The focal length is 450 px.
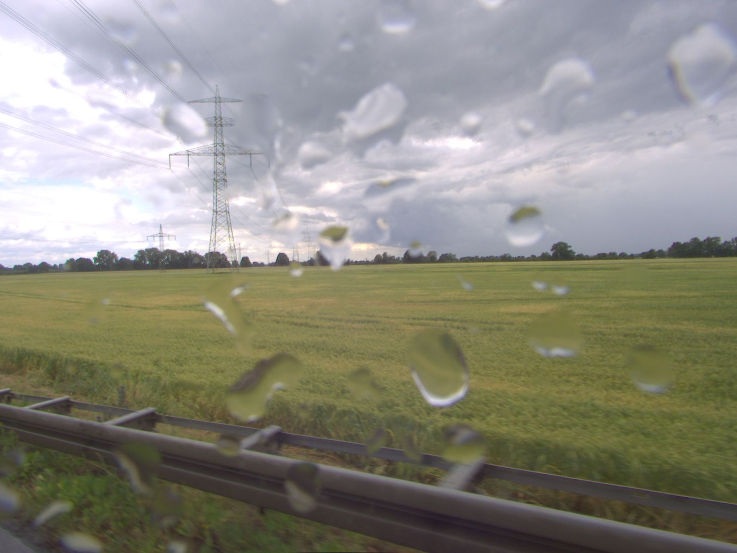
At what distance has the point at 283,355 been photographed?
41.1 feet

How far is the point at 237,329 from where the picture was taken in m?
17.9

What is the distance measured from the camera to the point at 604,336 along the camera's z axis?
15987 millimetres

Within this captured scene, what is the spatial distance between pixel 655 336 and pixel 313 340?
11.4 metres

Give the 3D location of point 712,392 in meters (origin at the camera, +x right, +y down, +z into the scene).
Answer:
(6.57, 2.15, 9.05)

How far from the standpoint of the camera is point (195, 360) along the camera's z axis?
11.5 meters

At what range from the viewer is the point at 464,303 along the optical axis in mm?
29673

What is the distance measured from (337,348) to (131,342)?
23.2 ft

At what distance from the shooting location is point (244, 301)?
34.9 metres

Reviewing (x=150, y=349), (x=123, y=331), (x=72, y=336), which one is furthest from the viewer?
(x=123, y=331)

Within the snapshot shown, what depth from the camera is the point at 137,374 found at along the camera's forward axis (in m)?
10.0

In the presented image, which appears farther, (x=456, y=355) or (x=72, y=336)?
(x=72, y=336)

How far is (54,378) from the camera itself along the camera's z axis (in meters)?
11.0

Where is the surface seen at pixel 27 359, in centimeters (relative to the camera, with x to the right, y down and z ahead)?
(-928, 217, 1174)

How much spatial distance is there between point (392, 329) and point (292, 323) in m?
5.02

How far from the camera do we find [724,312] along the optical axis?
2303 centimetres

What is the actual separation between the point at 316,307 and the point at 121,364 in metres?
17.9

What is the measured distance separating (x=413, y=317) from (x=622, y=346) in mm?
9329

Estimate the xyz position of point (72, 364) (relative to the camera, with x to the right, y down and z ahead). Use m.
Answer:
(-7.09, 2.02, 10.38)

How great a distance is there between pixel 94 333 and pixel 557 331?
56.4 ft

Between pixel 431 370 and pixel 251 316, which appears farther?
pixel 251 316

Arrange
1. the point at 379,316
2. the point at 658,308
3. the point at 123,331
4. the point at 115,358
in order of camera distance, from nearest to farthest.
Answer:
the point at 115,358, the point at 123,331, the point at 379,316, the point at 658,308

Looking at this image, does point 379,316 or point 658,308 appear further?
point 658,308
